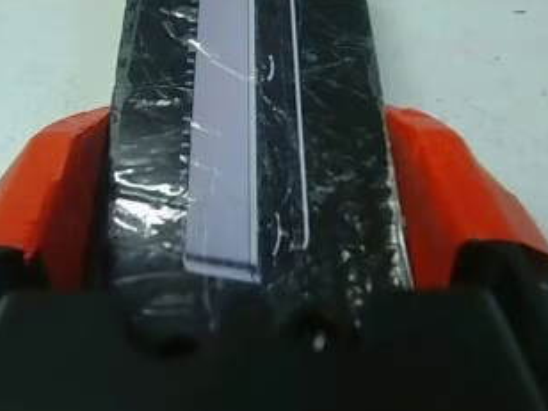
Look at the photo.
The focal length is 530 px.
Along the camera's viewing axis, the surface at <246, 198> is 11cm out.
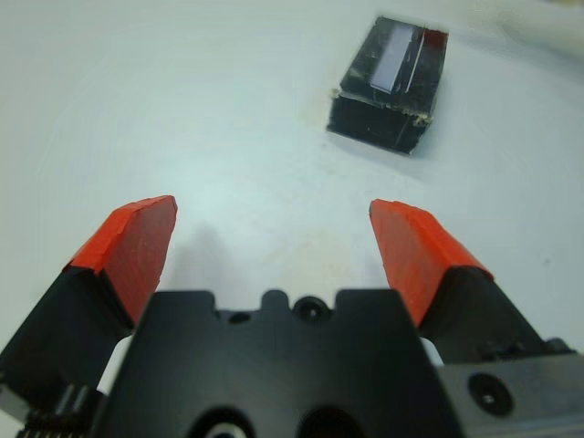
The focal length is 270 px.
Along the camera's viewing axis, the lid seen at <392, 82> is 16cm out.
